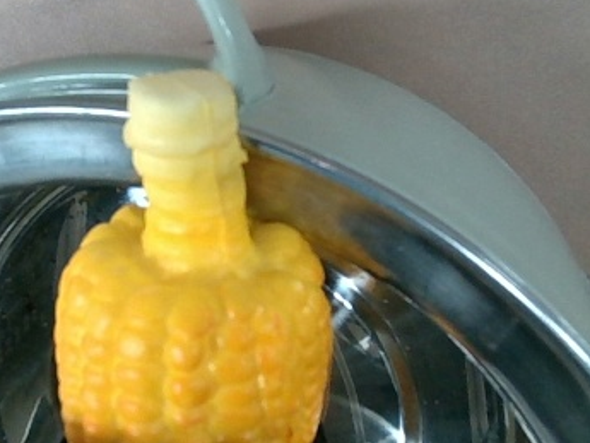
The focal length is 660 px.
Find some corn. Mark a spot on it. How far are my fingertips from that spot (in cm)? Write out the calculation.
Where the fingertips would meet: at (201, 419), depth ≈ 16.4 cm
Corn: at (194, 329), depth ≈ 11.1 cm
Forward = object depth − fingertip depth = 11.1 − 16.4 = -5.3 cm
Right of the fingertips ≈ 0.2 cm
Down from the fingertips ≈ -3.5 cm
Distance = √(forward² + right² + down²) = √((-5.3)² + 0.2² + (-3.5)²) = 6.4 cm
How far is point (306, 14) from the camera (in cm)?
23.3
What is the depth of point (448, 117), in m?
0.223
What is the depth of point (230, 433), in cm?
11.3
